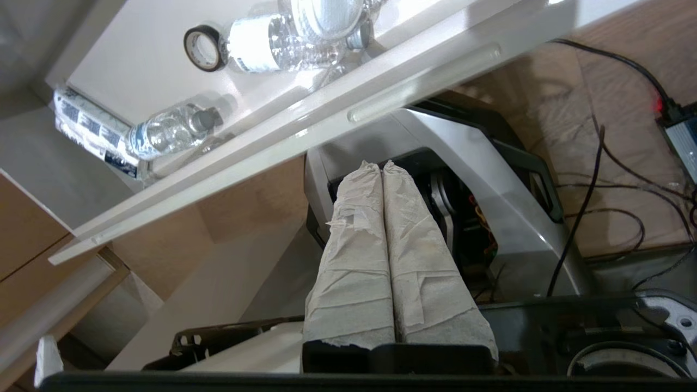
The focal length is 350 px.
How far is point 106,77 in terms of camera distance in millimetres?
628

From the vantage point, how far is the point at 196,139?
0.603 metres

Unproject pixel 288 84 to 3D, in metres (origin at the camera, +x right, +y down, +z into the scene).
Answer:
(-0.094, -0.170, 0.520)

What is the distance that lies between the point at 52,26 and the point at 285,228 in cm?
84.8

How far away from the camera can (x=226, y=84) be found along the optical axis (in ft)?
1.830

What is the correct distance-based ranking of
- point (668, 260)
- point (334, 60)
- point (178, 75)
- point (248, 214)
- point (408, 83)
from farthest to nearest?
point (248, 214), point (668, 260), point (178, 75), point (334, 60), point (408, 83)

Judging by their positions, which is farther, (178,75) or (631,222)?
(631,222)

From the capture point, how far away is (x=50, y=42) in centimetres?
55.7

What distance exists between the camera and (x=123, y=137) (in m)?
0.671

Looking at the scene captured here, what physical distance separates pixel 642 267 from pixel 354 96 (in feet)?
3.195

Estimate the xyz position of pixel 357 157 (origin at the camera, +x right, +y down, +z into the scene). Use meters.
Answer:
(0.012, -0.087, 0.723)

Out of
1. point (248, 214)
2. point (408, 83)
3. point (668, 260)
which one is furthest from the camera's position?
point (248, 214)

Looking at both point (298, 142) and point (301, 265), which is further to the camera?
point (301, 265)

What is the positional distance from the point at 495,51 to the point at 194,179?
0.354 meters

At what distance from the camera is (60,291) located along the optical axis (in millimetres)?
1686

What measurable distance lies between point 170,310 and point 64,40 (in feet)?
2.793

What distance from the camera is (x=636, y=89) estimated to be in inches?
27.98

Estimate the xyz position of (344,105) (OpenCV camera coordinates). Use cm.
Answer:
(-0.6, -7.8, 29.0)

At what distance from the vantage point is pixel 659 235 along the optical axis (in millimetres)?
857

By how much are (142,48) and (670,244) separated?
3.987 feet

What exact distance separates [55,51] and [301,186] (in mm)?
692

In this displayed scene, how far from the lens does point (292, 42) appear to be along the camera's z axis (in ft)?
1.397

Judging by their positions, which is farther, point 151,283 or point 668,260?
point 151,283
